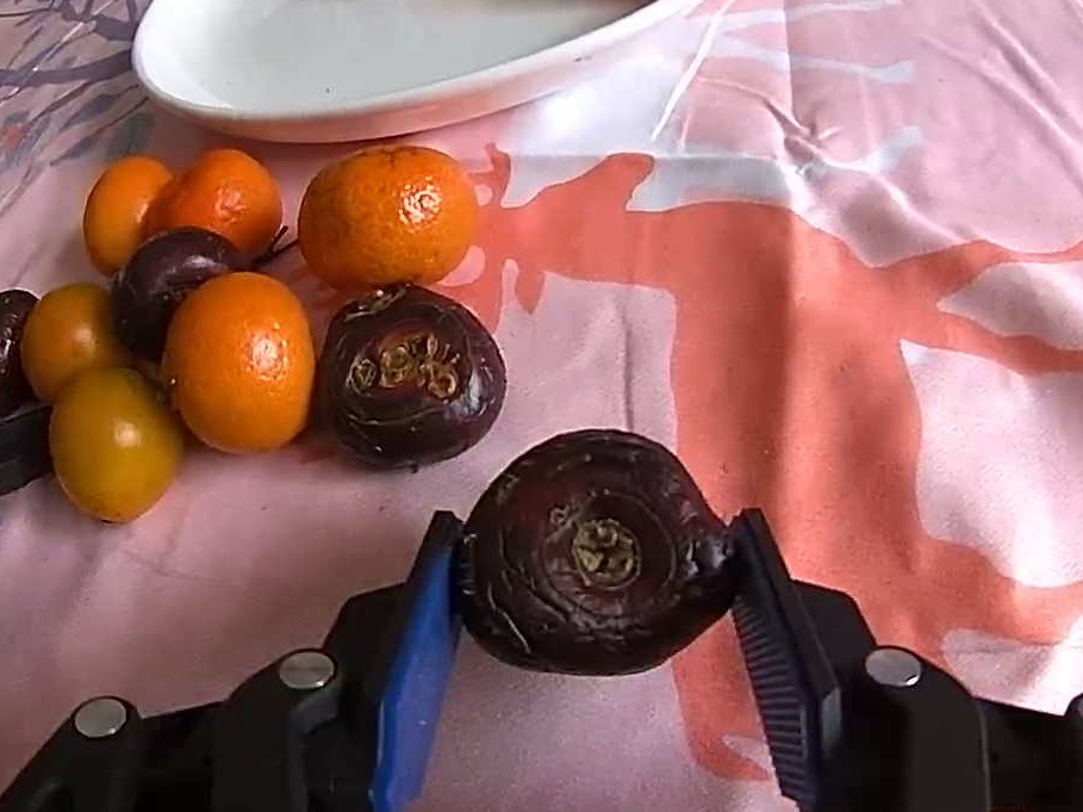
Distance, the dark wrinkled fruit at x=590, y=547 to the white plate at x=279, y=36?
Roughly 10.3 inches in a straight line.
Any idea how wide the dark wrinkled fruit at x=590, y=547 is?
About 1.6 inches, judging by the image.
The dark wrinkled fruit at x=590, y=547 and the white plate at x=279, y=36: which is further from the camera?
The white plate is further.
